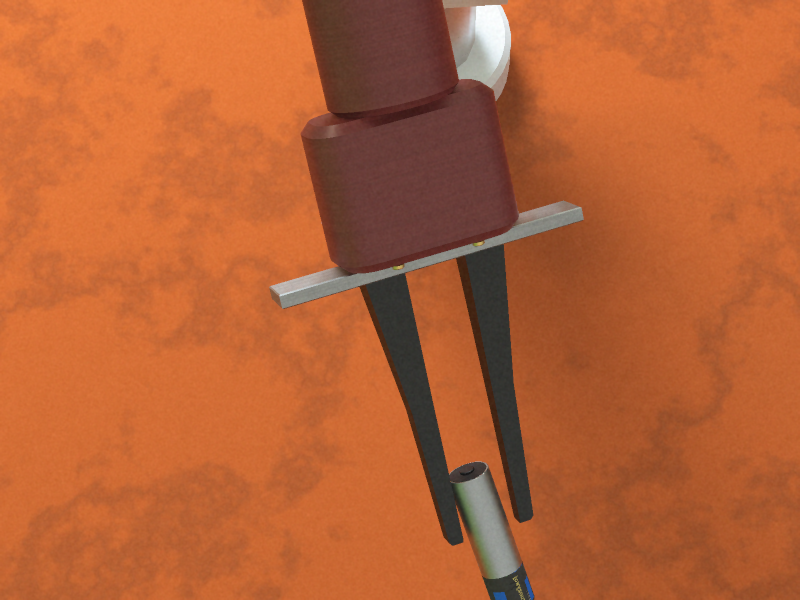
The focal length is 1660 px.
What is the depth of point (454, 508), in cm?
69.0
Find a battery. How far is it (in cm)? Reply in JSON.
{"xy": [489, 533], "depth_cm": 69.2}
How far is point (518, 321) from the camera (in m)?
1.024
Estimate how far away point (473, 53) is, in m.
1.061
